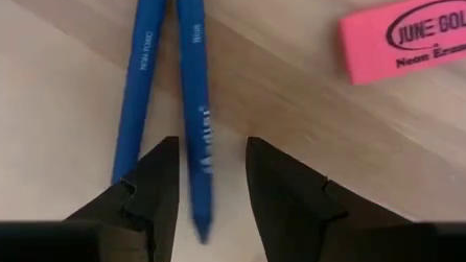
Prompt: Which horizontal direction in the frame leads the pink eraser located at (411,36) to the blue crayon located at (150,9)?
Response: left

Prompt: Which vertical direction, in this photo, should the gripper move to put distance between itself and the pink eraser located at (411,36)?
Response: down

